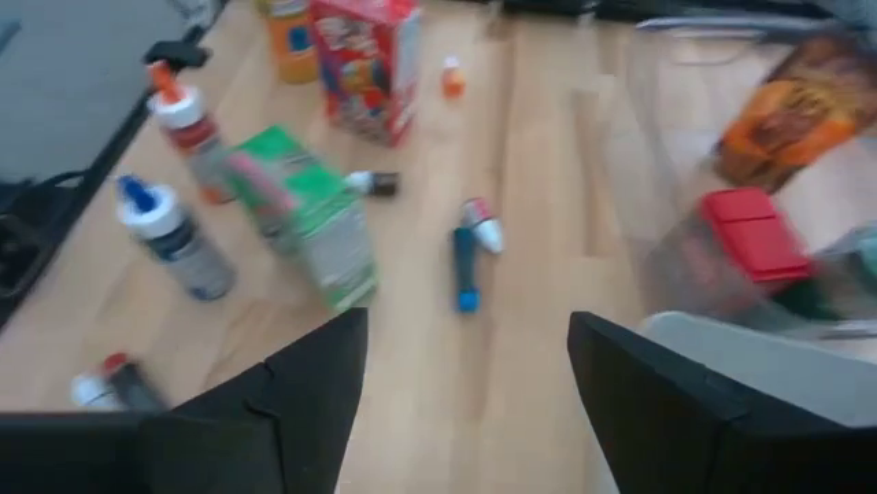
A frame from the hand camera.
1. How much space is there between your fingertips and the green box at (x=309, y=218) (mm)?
136
